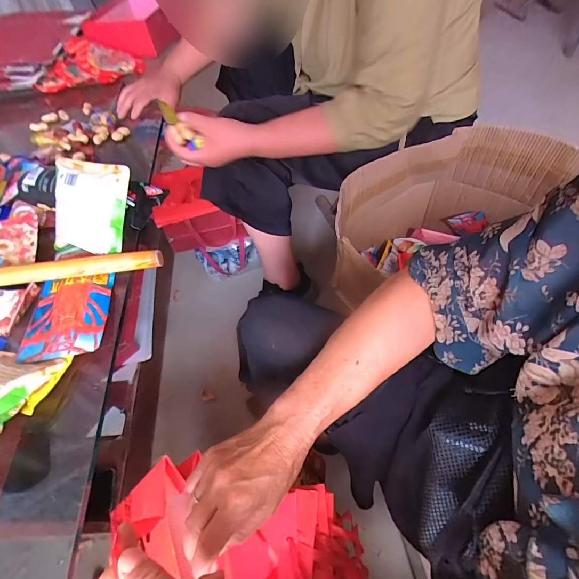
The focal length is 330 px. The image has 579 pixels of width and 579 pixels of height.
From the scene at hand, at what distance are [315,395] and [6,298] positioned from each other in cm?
42.5

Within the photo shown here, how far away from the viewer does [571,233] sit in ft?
0.750

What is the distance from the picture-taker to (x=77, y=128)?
711mm

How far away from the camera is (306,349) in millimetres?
389

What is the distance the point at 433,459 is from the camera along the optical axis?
1.107 ft

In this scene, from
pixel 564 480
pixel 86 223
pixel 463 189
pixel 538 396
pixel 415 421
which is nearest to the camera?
pixel 564 480

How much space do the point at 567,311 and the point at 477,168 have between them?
631 millimetres

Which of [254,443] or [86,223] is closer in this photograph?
[254,443]

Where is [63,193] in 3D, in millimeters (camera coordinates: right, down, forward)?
(-325, -138, 481)

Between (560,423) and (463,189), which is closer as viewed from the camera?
(560,423)

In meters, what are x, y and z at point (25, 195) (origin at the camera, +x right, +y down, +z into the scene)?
(-0.406, -0.145, 0.515)

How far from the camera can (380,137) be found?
0.515 meters

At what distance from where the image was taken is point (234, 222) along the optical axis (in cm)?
87.4

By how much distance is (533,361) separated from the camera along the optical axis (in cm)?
27.2

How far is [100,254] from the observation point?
1.591 feet

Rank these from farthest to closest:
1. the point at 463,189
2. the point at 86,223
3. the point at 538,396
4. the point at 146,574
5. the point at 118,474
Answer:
the point at 463,189 > the point at 118,474 > the point at 86,223 > the point at 538,396 > the point at 146,574

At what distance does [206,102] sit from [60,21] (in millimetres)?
437

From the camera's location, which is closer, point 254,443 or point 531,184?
point 254,443

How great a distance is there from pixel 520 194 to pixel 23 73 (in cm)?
120.3

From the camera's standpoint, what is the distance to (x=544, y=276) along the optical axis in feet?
0.833

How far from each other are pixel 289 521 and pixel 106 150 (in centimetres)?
77.7

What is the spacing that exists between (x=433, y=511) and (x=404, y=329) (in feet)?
0.617

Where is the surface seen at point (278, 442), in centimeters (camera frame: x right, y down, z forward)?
(-1.0, 14.3, 31.4)
